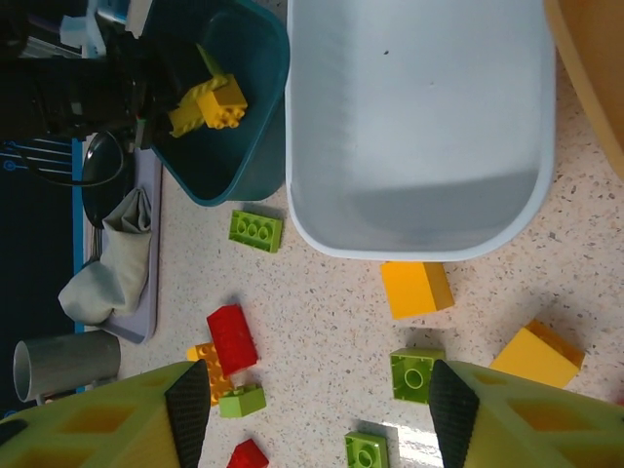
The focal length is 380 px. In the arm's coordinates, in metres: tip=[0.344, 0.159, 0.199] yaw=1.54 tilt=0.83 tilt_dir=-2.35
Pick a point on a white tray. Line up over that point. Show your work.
White tray: at (421, 99)
Going straight down, the gripper lands at: (506, 307)
Offset right in the image ~ -0.048 m
Offset up in the image ~ 0.145 m
Image right, in the arm's axes = (cos(yaw), sin(yaw)) = (cos(1.54), sin(1.54)) = (0.031, 1.000)
Image up, in the arm's axes = (-sin(yaw), cos(yaw)) = (-1.000, 0.031)
Move = offset right * image right + offset up * image up = -0.048 * (0.031, 1.000) + 0.145 * (-1.000, 0.031) = (-0.146, -0.044) m
Goal = tip + move = (0.344, 0.159) + (-0.146, -0.044) = (0.198, 0.115) m
Distance to move = sqrt((-0.146)**2 + (-0.044)**2) = 0.152 m
Lined up before the move (within 0.02 m)? 0.152 >= 0.02, so no
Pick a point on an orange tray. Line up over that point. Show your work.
Orange tray: at (588, 26)
Going straight down, the gripper lands at: (506, 307)
Offset right in the image ~ 0.050 m
Offset up in the image ~ 0.154 m
Image right, in the arm's axes = (cos(yaw), sin(yaw)) = (cos(1.54), sin(1.54)) = (0.031, 1.000)
Image up, in the arm's axes = (-sin(yaw), cos(yaw)) = (-1.000, 0.031)
Move = offset right * image right + offset up * image up = 0.050 * (0.031, 1.000) + 0.154 * (-1.000, 0.031) = (-0.152, 0.055) m
Goal = tip + move = (0.344, 0.159) + (-0.152, 0.055) = (0.192, 0.214) m
Distance to move = sqrt((-0.152)**2 + 0.055**2) = 0.162 m
Lined up before the move (within 0.02 m)? 0.162 >= 0.02, so no
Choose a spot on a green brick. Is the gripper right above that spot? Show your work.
Green brick: at (367, 450)
Going straight down, the gripper lands at: (506, 307)
Offset right in the image ~ -0.099 m
Offset up in the image ~ -0.113 m
Image right, in the arm's axes = (cos(yaw), sin(yaw)) = (cos(1.54), sin(1.54)) = (0.031, 1.000)
Image up, in the arm's axes = (-sin(yaw), cos(yaw)) = (-1.000, 0.031)
Move = offset right * image right + offset up * image up = -0.099 * (0.031, 1.000) + (-0.113) * (-1.000, 0.031) = (0.110, -0.103) m
Goal = tip + move = (0.344, 0.159) + (0.110, -0.103) = (0.454, 0.056) m
Distance to move = sqrt(0.110**2 + (-0.103)**2) = 0.151 m
Lined up (within 0.02 m)? 0.151 >= 0.02, so no
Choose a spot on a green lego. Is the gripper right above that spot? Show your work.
Green lego: at (256, 231)
Going straight down, the gripper lands at: (506, 307)
Offset right in the image ~ -0.215 m
Offset up in the image ~ 0.060 m
Image right, in the arm's axes = (cos(yaw), sin(yaw)) = (cos(1.54), sin(1.54)) = (0.031, 1.000)
Image up, in the arm's axes = (-sin(yaw), cos(yaw)) = (-1.000, 0.031)
Move = offset right * image right + offset up * image up = -0.215 * (0.031, 1.000) + 0.060 * (-1.000, 0.031) = (-0.067, -0.213) m
Goal = tip + move = (0.344, 0.159) + (-0.067, -0.213) = (0.277, -0.054) m
Distance to move = sqrt((-0.067)**2 + (-0.213)**2) = 0.223 m
Lined up (within 0.02 m)? 0.223 >= 0.02, so no
